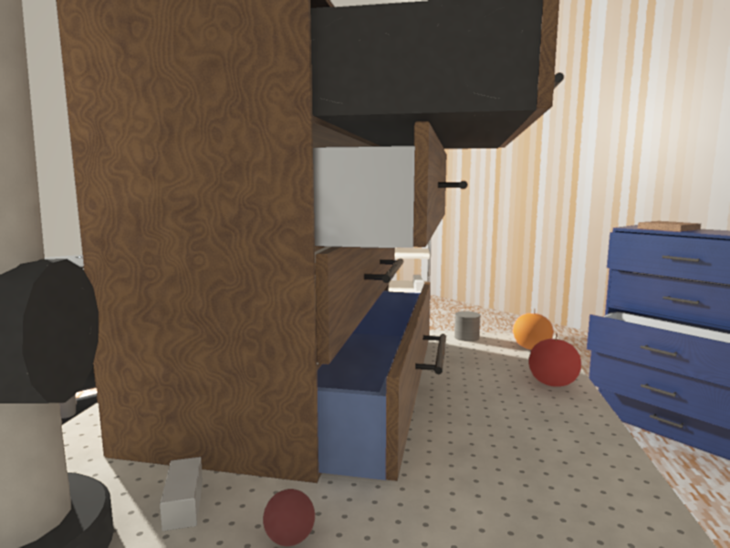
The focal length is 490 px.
Query: How big is the depth gap between the cylinder at (467, 326) and point (192, 407) (centimetres)? Leave out the unit.
Result: 42.0
Query: Let me check the distance from the cylinder at (467, 326) to the ball at (288, 517). (in centimetres) Leave out the unit.
Result: 59.6
Query: Please compare point (167, 338) and the ball at (288, 517) and say which is nearer to the camera.
Result: ball at (288, 517)
Query: i need the depth for the block at (182, 494)
(in centimetres) Leave out the unit.
Result: 42.7
